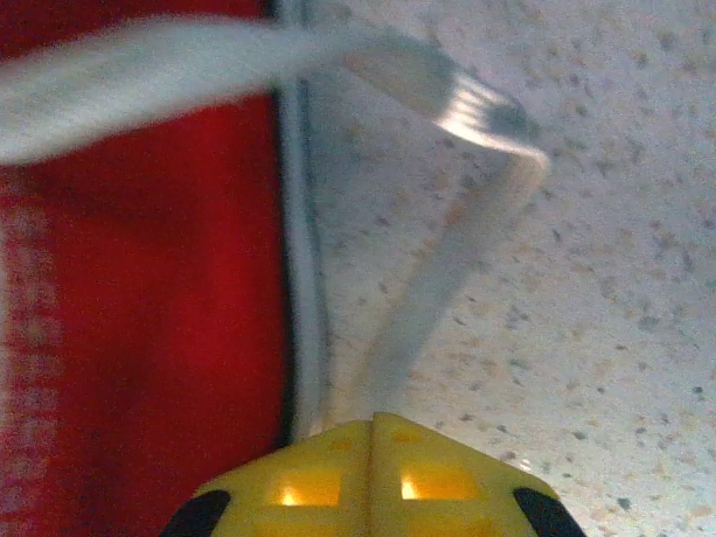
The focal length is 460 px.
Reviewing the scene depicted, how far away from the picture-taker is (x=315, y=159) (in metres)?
0.097

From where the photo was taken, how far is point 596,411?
95 millimetres

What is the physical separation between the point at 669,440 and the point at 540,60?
0.081 metres

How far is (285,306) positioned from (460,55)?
0.063m

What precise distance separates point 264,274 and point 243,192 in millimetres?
18

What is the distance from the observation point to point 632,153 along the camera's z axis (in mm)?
86

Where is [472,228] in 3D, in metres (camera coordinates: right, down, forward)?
(0.023, -0.008, 0.093)

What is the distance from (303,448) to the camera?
0.076m

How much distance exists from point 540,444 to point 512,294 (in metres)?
0.034

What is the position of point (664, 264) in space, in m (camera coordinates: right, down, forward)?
(0.060, -0.001, 0.088)

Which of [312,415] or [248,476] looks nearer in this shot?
[248,476]

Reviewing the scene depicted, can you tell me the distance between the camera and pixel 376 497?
0.061 meters

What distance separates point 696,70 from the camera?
82 millimetres

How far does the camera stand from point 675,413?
9.2 cm

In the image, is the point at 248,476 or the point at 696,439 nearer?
the point at 248,476

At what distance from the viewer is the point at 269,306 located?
0.329 ft

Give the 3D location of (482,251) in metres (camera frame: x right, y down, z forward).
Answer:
(0.026, -0.003, 0.094)

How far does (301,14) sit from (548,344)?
8.5 cm

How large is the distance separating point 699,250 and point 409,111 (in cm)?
6.2

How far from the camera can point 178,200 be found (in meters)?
0.093
